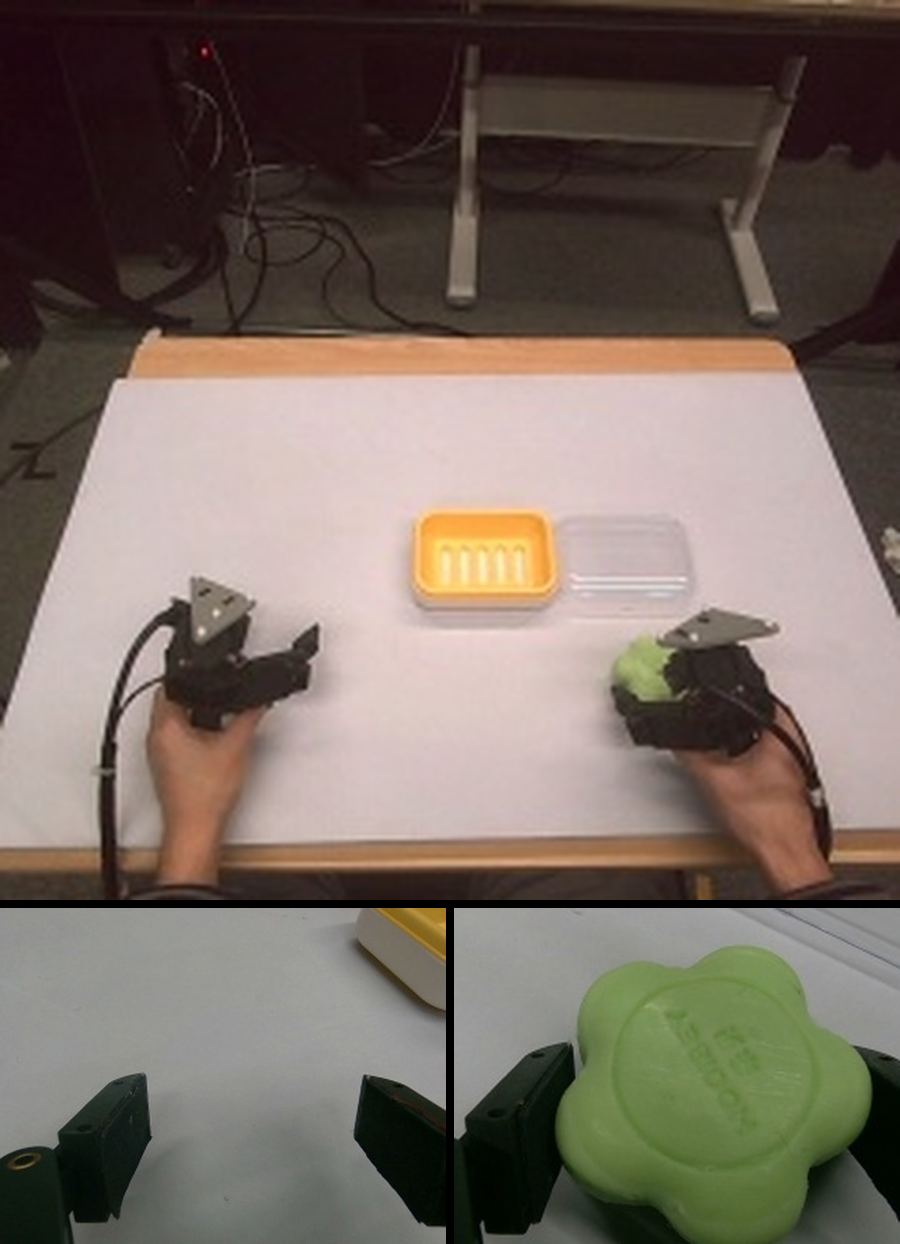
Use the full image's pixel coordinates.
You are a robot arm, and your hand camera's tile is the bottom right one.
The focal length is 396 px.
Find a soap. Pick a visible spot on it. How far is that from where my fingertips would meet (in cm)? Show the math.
Where the fingertips would meet: at (702, 1077), depth ≈ 11.2 cm
Soap: at (714, 1101), depth ≈ 6.3 cm
Ahead = object depth − fingertip depth = 6.3 − 11.2 = -4.9 cm
Right of the fingertips ≈ -0.2 cm
Down from the fingertips ≈ 0.1 cm
Total distance = √(ahead² + right² + down²) = √((-4.9)² + (-0.2)² + 0.1²) = 4.9 cm
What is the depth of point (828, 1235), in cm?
9.7
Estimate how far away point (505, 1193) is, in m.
0.066
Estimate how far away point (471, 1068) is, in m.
0.110
